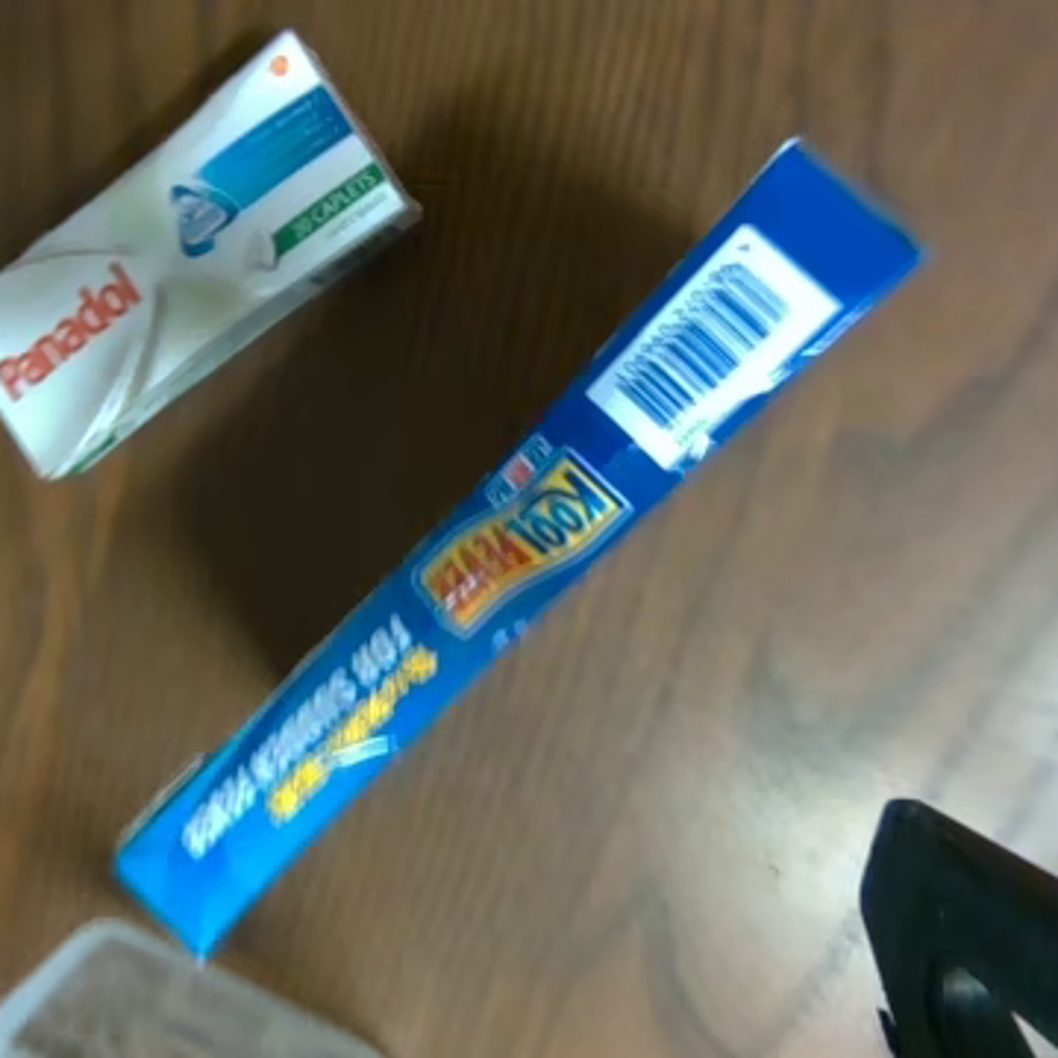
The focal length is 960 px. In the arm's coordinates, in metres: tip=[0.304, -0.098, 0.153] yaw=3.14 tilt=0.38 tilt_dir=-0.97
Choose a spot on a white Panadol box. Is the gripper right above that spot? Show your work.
White Panadol box: pixel (216, 236)
Going straight down, the gripper lands at: (480, 694)
Offset right in the image: about -0.074 m
Offset up in the image: about 0.088 m
Image right, in the arm's axes = (cos(yaw), sin(yaw)) = (cos(3.14), sin(3.14)) = (-1.000, 0.002)
Image up, in the arm's axes = (-sin(yaw), cos(yaw)) = (-0.002, -1.000)
Move = offset right * image right + offset up * image up = -0.074 * (-1.000, 0.002) + 0.088 * (-0.002, -1.000) = (0.074, -0.088) m
Goal = tip + move = (0.304, -0.098) + (0.074, -0.088) = (0.378, -0.186) m
Distance to move = sqrt(0.074^2 + (-0.088)^2) = 0.115 m
Lined up (within 0.02 m)? 0.115 >= 0.02, so no
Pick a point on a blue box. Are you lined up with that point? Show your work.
Blue box: pixel (797, 263)
Going straight down, the gripper lands at: (480, 694)
Offset right in the image: about 0.046 m
Offset up in the image: about 0.067 m
Image right, in the arm's axes = (cos(yaw), sin(yaw)) = (cos(3.14), sin(3.14)) = (-1.000, 0.002)
Image up, in the arm's axes = (-sin(yaw), cos(yaw)) = (-0.002, -1.000)
Move = offset right * image right + offset up * image up = 0.046 * (-1.000, 0.002) + 0.067 * (-0.002, -1.000) = (-0.046, -0.067) m
Goal = tip + move = (0.304, -0.098) + (-0.046, -0.067) = (0.258, -0.165) m
Distance to move = sqrt((-0.046)^2 + (-0.067)^2) = 0.081 m
Lined up (within 0.02 m)? 0.081 >= 0.02, so no
